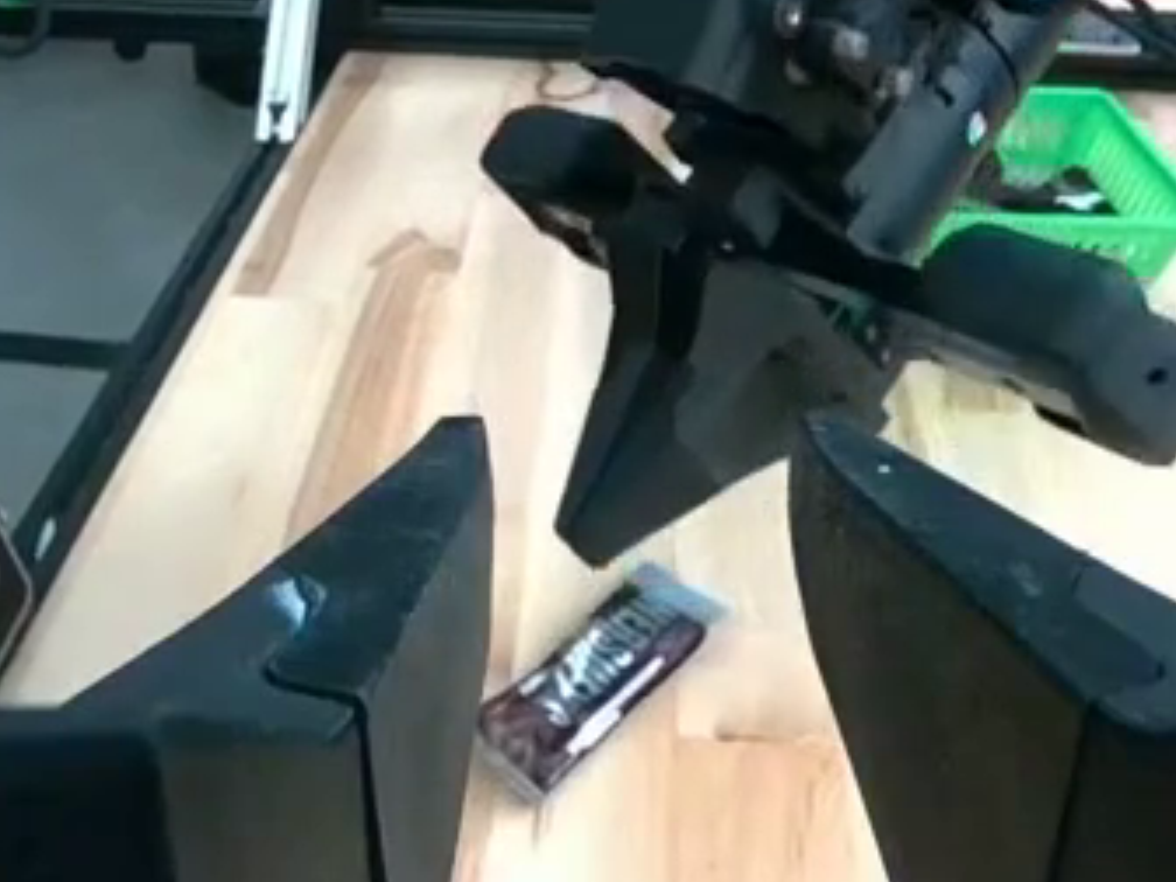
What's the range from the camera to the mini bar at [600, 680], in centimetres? 31.3
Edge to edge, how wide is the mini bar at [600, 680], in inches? 1.0
